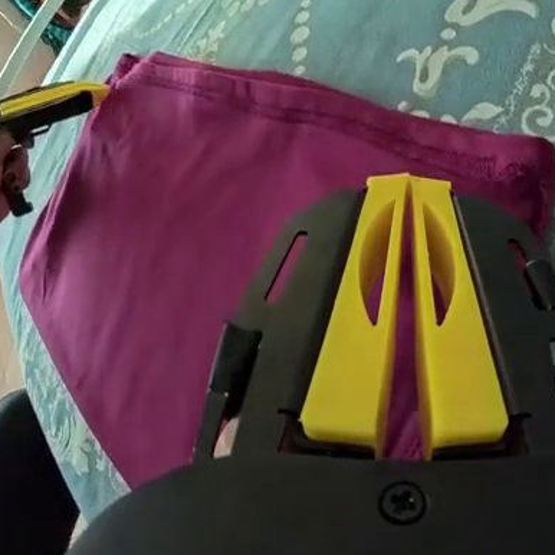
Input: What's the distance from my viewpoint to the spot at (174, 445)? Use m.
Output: Roughly 0.319 m.
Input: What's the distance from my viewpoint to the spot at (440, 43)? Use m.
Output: Roughly 0.234 m.
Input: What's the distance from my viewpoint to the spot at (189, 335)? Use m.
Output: Roughly 0.327 m.
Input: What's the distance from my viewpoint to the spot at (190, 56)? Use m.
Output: Roughly 0.440 m.
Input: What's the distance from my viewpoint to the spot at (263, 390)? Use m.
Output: Roughly 0.073 m.
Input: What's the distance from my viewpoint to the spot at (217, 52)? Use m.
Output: Roughly 0.405 m.
